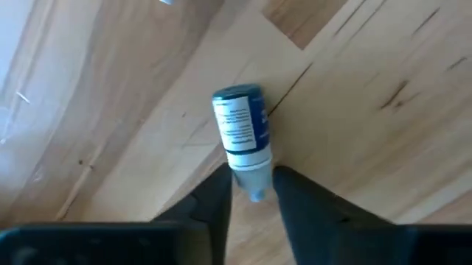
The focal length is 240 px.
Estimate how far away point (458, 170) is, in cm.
8.0
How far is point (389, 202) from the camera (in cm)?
8.9
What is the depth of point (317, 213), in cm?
6.9
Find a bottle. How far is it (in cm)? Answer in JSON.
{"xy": [238, 100], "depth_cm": 7.4}
